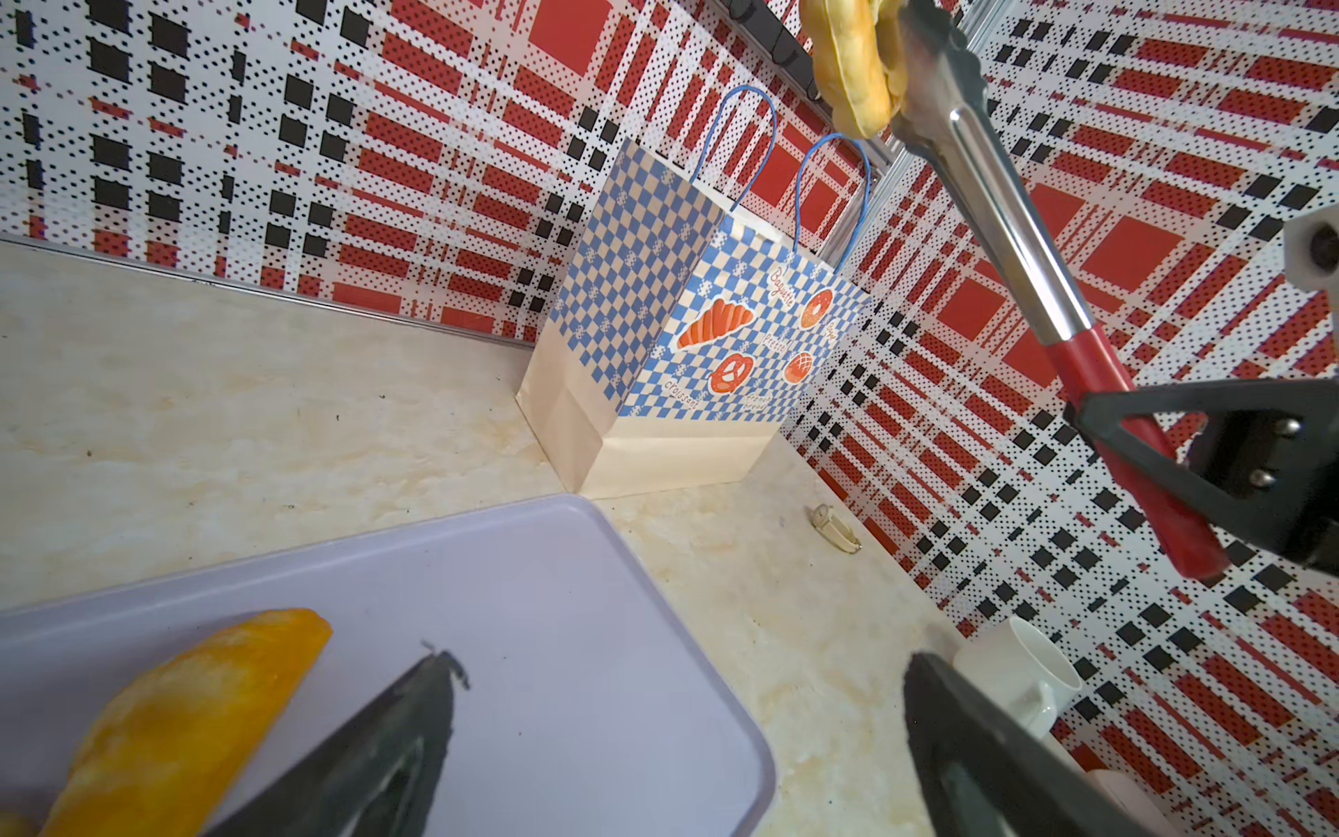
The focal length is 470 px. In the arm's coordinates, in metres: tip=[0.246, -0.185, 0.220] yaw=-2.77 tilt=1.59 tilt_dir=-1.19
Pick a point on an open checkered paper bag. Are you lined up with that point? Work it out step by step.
Open checkered paper bag: pixel (652, 289)
Going straight down, the gripper lands: below the image
Gap right in the image ≈ -0.019 m
Gap up in the image ≈ 0.325 m
Image right, in the arm's axes = (cos(yaw), sin(yaw)) = (cos(-2.77), sin(-2.77)) = (-0.932, -0.363)
Image up, in the arm's axes = (-sin(yaw), cos(yaw)) = (0.363, -0.932)
Move = gap right * image right + gap up * image up = -0.019 * (-0.932, -0.363) + 0.325 * (0.363, -0.932) = (0.136, -0.296) m
Target = tip + move = (0.246, -0.185) + (0.136, -0.296) = (0.382, -0.481) m
Length of the move = sqrt(0.136^2 + (-0.296)^2) = 0.326 m
Lined up (within 0.02 m)? 0.326 >= 0.02, so no
